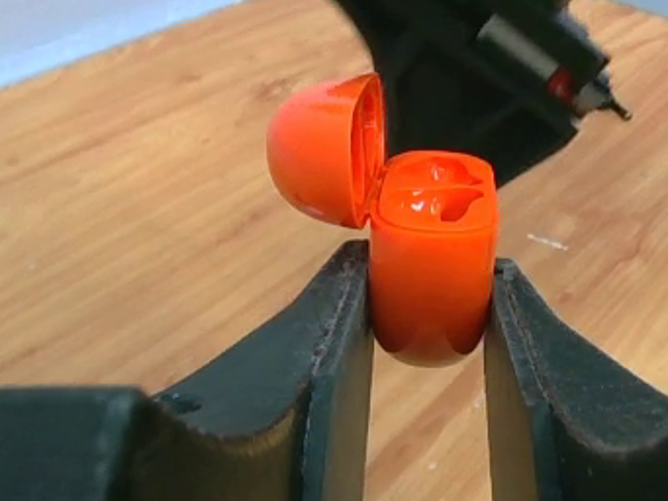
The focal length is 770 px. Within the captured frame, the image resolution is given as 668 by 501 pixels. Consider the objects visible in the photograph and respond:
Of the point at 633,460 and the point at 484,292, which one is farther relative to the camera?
the point at 484,292

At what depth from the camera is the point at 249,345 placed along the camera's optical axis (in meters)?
0.099

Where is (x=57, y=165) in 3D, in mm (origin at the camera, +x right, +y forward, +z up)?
(-181, 529, 58)

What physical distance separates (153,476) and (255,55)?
2.079ft

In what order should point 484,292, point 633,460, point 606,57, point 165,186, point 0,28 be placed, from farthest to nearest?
point 0,28, point 165,186, point 606,57, point 484,292, point 633,460

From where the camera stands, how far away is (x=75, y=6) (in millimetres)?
655

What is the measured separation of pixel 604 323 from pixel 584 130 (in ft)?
0.655

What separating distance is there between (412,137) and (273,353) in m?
0.166

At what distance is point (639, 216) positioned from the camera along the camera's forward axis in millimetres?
472

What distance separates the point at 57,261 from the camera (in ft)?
1.497

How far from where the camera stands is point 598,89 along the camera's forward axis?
220mm

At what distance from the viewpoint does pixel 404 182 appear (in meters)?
0.126

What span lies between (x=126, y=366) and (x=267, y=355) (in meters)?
0.318

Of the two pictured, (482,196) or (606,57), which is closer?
(482,196)

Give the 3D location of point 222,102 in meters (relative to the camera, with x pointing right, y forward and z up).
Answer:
(-0.084, 0.588, 0.113)

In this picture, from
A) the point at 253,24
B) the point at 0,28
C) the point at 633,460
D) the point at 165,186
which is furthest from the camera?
the point at 253,24

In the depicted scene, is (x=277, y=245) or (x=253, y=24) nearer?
(x=277, y=245)

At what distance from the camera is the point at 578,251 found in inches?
17.67

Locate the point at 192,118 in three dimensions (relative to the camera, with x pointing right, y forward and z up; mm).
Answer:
(-102, 571, 98)

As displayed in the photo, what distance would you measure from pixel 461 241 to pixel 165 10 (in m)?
0.667

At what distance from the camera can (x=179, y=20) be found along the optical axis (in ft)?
2.390

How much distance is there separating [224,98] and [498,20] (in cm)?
41.1

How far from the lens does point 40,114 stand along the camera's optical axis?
0.579 metres
